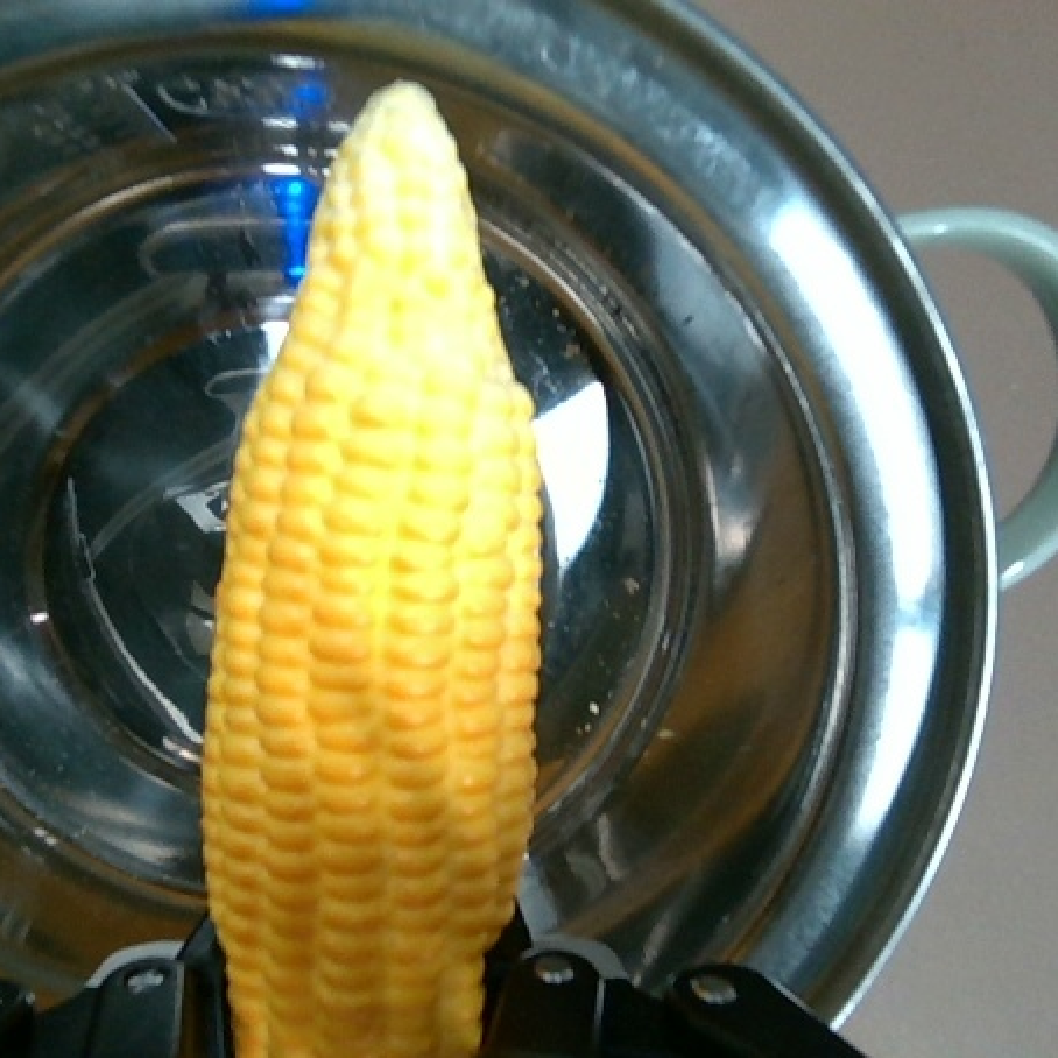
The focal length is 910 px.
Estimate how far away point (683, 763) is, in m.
0.182
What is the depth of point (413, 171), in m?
0.103
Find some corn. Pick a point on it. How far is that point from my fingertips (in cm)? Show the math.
Where the fingertips would meet: at (372, 891), depth ≈ 16.4 cm
Corn: at (371, 632), depth ≈ 10.6 cm
Ahead = object depth - fingertip depth = 10.6 - 16.4 = -5.8 cm
Right of the fingertips ≈ 0.4 cm
Down from the fingertips ≈ -5.2 cm
Distance = √(ahead² + right² + down²) = √((-5.8)² + 0.4² + (-5.2)²) = 7.8 cm
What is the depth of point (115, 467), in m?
0.205
